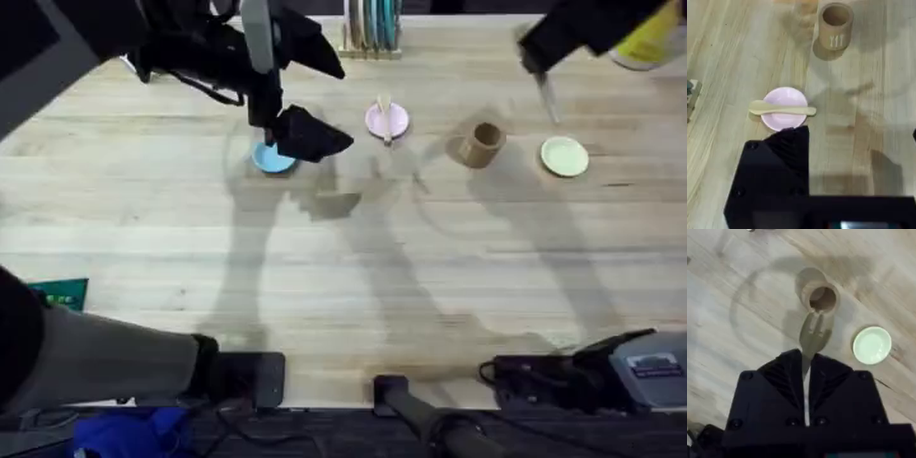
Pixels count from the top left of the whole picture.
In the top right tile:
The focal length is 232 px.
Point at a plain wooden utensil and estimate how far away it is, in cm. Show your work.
Location: (783, 109)
Edge pixels: (749, 107), (815, 108)
Apparent size = √((815 - 749)² + (108 - 107)²) = 66 px
Actual size ≈ 10.9 cm
Depth = focal length × actual size / apparent size = 232 × 10.9 / 66 = 38.3 cm
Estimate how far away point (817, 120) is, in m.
0.385
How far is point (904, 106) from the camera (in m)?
0.386
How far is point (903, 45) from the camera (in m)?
0.428
